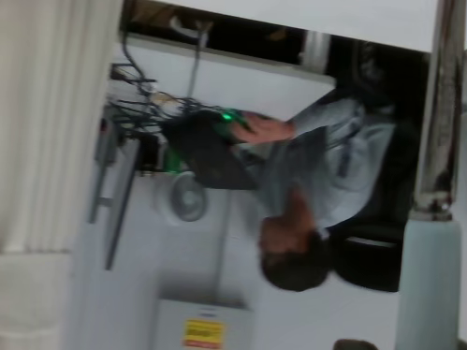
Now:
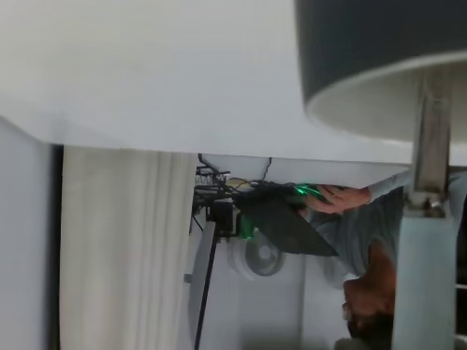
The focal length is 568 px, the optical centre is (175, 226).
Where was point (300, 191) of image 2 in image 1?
[226, 117]
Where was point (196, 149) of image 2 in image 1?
out of view
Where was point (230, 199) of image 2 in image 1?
[157, 128]
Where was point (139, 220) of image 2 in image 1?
[45, 65]
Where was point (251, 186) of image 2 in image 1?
[178, 108]
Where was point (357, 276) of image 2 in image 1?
[274, 216]
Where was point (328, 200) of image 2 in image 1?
[251, 129]
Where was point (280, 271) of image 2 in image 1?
[203, 219]
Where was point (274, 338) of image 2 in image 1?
[191, 285]
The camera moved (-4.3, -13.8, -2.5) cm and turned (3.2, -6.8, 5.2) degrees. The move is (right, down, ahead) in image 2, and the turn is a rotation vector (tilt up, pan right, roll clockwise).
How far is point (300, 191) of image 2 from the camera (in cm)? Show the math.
Same point in image 1: (226, 117)
Lens distortion: small
Corrected for the turn = (226, 117) rotated by (-3.2, 6.8, -5.2) degrees = (285, 141)
Parallax in y = 141 - 191 = -50 px
Pixels from centre = 141 - 226 = -85 px
Depth = (focal length * move down - pixels from centre * move ahead) / parallax = (568 * (-13.8) - (-85) * (-2.5)) / (-50) = (-7838.4 - 212.5) / (-50) = -8050.9 / (-50) = 161.0 cm
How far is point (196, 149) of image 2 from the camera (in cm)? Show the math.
Same point in image 1: out of view, so can't triangulate
Estimated depth ~ 67.7 cm
